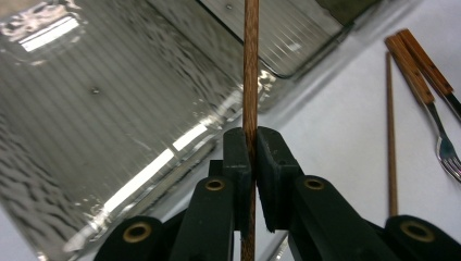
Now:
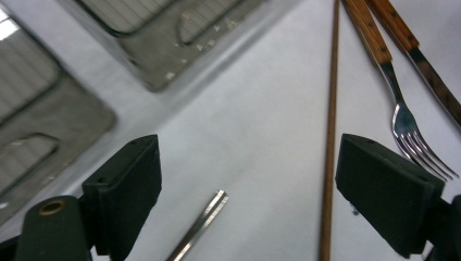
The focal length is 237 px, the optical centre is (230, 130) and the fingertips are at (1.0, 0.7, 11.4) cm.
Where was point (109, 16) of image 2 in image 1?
[273, 64]
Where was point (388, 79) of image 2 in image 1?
[433, 116]
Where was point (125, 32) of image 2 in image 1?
[284, 75]
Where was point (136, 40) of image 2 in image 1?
[286, 80]
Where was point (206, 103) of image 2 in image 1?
[297, 125]
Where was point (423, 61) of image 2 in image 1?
[457, 103]
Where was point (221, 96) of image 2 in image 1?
[308, 120]
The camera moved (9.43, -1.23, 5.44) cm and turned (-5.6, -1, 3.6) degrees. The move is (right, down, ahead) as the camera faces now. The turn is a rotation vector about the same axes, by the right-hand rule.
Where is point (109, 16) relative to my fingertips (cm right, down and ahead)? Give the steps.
Same point in image 1: (273, 64)
Lens distortion: small
Without the rotation = (273, 64) rotated by (5.6, 1, -3.6) degrees = (274, 35)
Parallax in x = 274 - 109 = 165 px
Pixels from centre = 274 - 230 = 44 px
Depth = (focal length * move right - pixels from centre * move ahead) / parallax = (237 * 9.43 - 44 * 5.44) / 165 = (2234.91 - 239.36) / 165 = 1995.55 / 165 = 12.1 cm
Right of the camera = (x - centre x) * depth / focal length = (109 - 230) * 12.1 / 237 = -6.2 cm
Down from the camera = (y - centre y) * depth / focal length = (16 - 130) * 12.1 / 237 = -5.8 cm
From the fingertips = (right, down, depth) - fingertips = (-6.2, -5.8, 12.1) - (1.0, 0.7, 11.4) = (-7.2, -6.5, 0.7) cm
If I closed now, would that point be between the fingertips? no
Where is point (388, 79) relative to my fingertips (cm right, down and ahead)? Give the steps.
Same point in image 1: (433, 116)
Lens distortion: small
Without the rotation = (433, 116) rotated by (5.6, 1, -3.6) degrees = (441, 79)
Parallax in x = 441 - 388 = 53 px
Pixels from centre = 441 - 230 = 211 px
Depth = (focal length * move right - pixels from centre * move ahead) / parallax = (237 * 9.43 - 211 * 5.44) / 53 = (2234.91 - 1147.84) / 53 = 1087.07 / 53 = 20.5 cm
Right of the camera ~ 13.9 cm
Down from the camera ~ -4.4 cm
From the fingertips = (right, down, depth) - fingertips = (13.9, -4.4, 20.5) - (1.0, 0.7, 11.4) = (12.9, -5.1, 9.1) cm
If I closed now, would that point be between the fingertips? no
